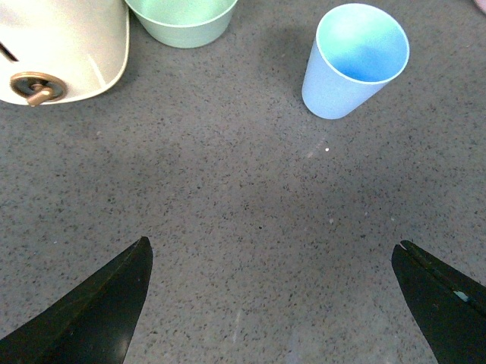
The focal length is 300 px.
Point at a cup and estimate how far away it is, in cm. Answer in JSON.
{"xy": [360, 52], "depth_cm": 28.8}
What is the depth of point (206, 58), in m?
0.32
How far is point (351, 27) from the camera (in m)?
0.27
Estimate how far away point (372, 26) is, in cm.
26.5
